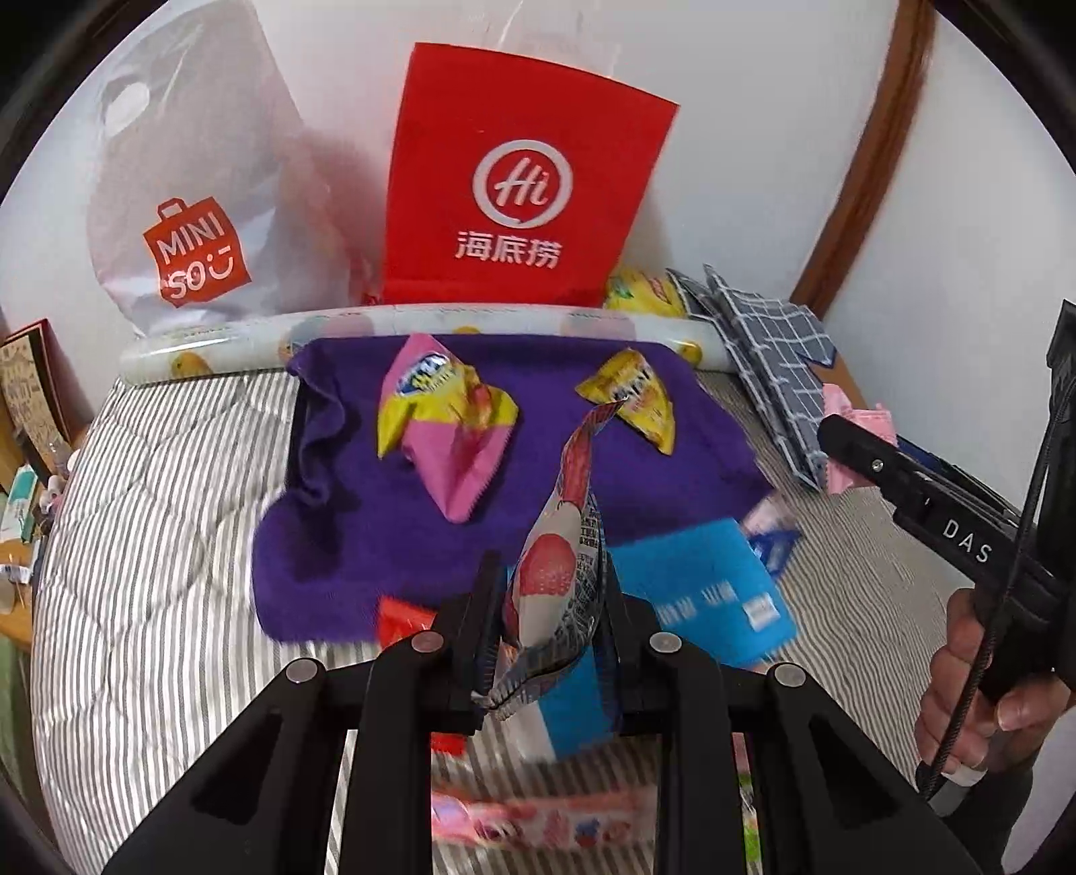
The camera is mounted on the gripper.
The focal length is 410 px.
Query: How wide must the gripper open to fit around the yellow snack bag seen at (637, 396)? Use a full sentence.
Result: The yellow snack bag seen at (637, 396) is approximately 0.046 metres in width.
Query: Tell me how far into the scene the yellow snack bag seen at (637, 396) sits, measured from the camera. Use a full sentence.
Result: From where the picture was taken, the yellow snack bag seen at (637, 396) is about 0.325 metres away.
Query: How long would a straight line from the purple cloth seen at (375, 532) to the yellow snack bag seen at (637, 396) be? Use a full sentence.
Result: The distance from the purple cloth seen at (375, 532) to the yellow snack bag seen at (637, 396) is 0.220 metres.
